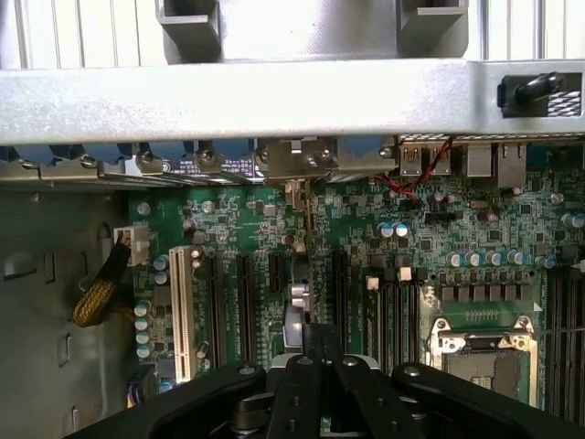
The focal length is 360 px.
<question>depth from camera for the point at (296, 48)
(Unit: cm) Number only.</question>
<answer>24.1</answer>
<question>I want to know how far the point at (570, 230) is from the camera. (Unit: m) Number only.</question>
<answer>0.236</answer>
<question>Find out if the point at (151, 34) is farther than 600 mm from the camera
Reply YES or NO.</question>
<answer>NO</answer>
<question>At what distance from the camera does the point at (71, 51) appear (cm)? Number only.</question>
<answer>24.6</answer>
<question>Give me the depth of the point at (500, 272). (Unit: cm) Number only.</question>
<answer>23.6</answer>
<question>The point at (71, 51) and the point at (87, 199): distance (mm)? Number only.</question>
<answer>122</answer>
